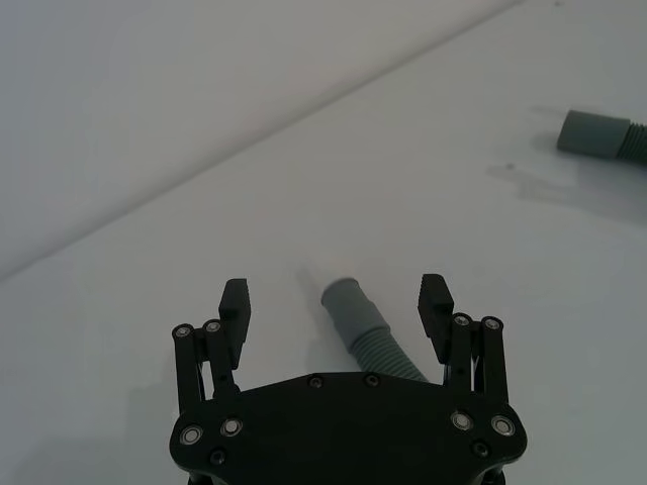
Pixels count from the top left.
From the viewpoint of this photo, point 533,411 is 20.8 centimeters away.
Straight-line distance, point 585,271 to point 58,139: 38.6 centimeters.
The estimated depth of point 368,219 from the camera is 31.0 centimeters.
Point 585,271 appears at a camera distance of 24.9 centimeters.
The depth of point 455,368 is 12.8 centimeters.
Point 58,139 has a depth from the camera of 30.3 centimeters.
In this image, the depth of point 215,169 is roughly 36.8 centimeters.
